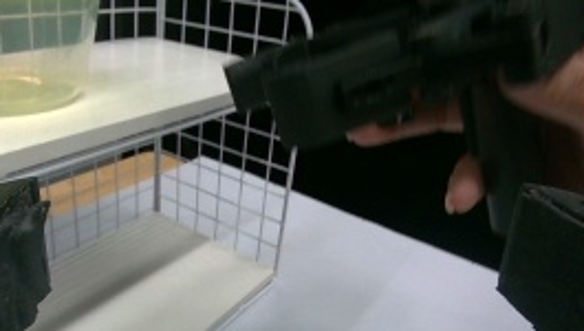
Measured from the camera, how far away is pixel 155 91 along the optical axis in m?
0.273

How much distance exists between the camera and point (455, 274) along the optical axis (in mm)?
516

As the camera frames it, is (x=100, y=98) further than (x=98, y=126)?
Yes

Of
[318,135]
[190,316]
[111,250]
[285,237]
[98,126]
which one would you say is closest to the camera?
[318,135]

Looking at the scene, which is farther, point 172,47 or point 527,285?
point 172,47

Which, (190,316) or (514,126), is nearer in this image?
(514,126)

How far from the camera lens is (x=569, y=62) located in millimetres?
174

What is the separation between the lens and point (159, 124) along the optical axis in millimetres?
242

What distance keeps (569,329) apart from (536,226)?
17 mm

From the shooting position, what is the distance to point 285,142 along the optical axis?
145 millimetres

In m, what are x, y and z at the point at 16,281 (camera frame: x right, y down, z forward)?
(-0.044, 0.018, 0.070)

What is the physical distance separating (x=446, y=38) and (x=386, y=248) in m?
0.424

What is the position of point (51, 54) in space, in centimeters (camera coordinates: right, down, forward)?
(-10.9, -5.1, 20.7)

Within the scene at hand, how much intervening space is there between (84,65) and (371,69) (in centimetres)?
15.9

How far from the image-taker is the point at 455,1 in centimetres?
18.8

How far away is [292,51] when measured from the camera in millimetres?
219

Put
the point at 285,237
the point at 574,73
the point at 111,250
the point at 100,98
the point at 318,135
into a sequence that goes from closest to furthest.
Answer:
1. the point at 318,135
2. the point at 574,73
3. the point at 100,98
4. the point at 111,250
5. the point at 285,237

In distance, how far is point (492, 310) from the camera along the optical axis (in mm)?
472

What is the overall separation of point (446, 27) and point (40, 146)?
0.154m

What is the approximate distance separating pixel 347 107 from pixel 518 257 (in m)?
0.063

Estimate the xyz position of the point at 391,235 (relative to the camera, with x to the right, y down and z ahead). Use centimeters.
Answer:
(11.2, 8.1, 57.2)

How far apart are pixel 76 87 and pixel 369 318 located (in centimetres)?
31.6

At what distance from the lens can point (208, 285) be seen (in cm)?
40.6
